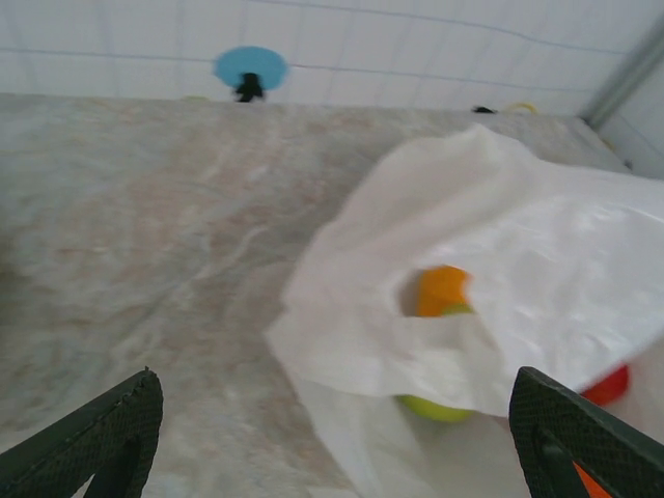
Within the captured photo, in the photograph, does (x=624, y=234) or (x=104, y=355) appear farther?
(x=104, y=355)

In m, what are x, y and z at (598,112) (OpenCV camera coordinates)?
(0.487, -0.252, 0.732)

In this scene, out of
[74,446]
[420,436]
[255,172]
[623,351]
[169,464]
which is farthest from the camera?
[255,172]

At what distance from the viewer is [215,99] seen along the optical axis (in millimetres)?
512

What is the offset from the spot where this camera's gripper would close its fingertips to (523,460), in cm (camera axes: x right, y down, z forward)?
(4.1, 1.3, -0.6)

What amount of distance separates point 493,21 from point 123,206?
1.696 ft

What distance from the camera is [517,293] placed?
210 mm

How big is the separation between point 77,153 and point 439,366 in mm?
384

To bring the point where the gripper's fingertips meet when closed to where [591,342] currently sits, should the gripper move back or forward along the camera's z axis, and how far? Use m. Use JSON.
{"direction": "forward", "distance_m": 0.106}

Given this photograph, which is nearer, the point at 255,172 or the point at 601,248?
the point at 601,248

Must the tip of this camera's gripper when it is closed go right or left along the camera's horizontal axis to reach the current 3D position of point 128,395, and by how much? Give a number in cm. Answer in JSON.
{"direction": "left", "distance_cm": 4.2}

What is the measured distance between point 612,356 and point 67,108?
51.3 cm

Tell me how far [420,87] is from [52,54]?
0.458 m

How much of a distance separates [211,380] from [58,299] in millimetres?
131

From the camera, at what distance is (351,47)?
0.510m

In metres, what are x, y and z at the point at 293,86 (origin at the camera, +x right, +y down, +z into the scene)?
(-0.049, -0.215, 0.532)

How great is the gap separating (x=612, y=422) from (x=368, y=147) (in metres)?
0.470

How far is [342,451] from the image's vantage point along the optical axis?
0.291 metres

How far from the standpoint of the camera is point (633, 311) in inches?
7.92

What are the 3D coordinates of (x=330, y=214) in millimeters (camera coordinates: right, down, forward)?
(0, -38, 426)

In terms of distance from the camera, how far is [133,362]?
29.1cm

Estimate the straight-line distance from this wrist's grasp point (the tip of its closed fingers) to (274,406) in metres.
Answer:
0.222

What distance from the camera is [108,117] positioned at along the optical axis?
42.8 centimetres

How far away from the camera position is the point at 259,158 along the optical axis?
17.72 inches

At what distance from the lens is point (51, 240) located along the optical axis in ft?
1.085

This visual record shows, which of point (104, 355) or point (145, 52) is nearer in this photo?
point (104, 355)

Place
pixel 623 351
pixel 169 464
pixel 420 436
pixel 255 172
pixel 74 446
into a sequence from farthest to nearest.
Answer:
pixel 255 172
pixel 420 436
pixel 169 464
pixel 623 351
pixel 74 446
